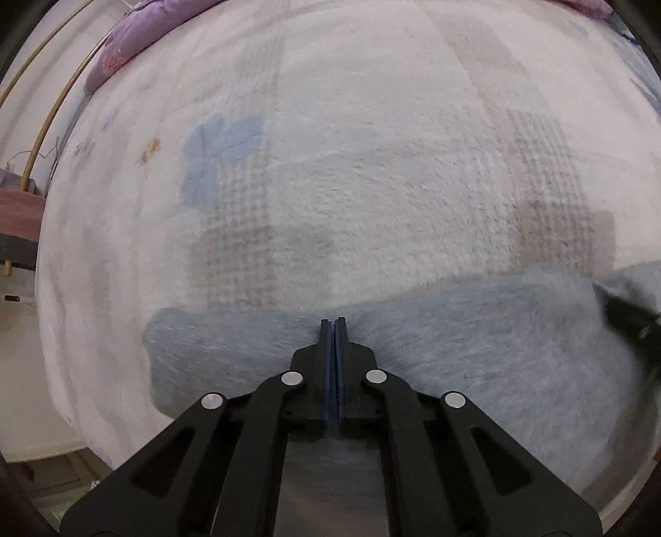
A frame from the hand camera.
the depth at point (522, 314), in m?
Maybe 0.089 meters.
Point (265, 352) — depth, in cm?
Point (265, 352) sits about 11.0 centimeters away.
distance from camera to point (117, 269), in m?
0.173 meters, roughly.
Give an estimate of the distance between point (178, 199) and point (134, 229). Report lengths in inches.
I get 2.6 inches.
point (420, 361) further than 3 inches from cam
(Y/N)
Y
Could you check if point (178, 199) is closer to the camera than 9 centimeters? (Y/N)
N
